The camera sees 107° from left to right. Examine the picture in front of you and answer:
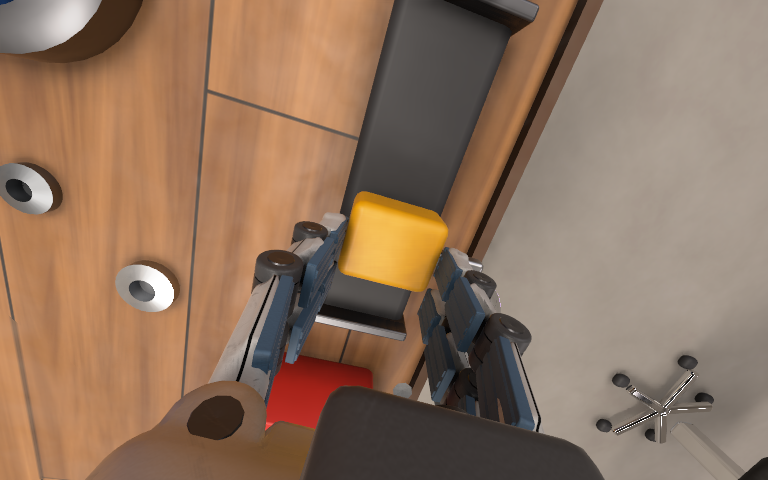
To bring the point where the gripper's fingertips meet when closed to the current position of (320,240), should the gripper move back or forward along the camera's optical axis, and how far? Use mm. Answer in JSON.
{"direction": "back", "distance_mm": 31}

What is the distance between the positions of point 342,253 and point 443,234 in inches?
2.21

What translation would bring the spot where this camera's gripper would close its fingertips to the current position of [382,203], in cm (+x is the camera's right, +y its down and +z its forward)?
(-0.1, -4.3, 0.6)

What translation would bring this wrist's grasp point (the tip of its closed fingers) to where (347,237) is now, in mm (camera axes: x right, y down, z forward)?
(-20, -25, 5)

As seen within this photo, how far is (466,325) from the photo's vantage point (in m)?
0.107

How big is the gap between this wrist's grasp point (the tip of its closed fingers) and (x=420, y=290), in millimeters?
28

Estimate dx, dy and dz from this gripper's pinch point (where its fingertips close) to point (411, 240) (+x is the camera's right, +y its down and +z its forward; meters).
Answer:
(0.015, -0.023, 0.005)

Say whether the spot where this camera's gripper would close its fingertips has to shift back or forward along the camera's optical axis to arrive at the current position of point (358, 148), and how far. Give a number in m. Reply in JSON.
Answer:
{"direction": "forward", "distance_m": 0.033}

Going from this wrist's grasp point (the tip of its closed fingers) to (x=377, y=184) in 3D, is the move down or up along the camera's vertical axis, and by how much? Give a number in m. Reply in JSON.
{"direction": "up", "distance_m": 0.060}

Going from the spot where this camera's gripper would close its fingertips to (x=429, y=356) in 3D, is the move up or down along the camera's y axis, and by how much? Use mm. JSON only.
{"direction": "down", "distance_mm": 32}

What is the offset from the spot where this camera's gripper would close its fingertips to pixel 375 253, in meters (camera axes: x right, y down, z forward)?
(-0.005, -0.016, 0.007)

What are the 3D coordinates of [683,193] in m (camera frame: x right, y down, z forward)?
(1.186, -0.184, 1.123)

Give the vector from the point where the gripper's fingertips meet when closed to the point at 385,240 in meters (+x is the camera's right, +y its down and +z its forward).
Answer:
(0.001, -0.023, 0.004)

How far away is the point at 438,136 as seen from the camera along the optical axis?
6.98 inches

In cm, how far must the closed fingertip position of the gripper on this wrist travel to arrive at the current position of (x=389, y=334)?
8.0

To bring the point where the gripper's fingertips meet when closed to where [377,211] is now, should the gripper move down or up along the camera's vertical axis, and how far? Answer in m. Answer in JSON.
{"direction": "up", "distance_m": 0.038}

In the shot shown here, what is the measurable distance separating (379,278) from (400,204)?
0.146ft

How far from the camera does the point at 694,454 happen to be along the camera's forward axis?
4.181ft

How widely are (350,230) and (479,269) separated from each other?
0.258 ft

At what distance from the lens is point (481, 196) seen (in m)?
0.221
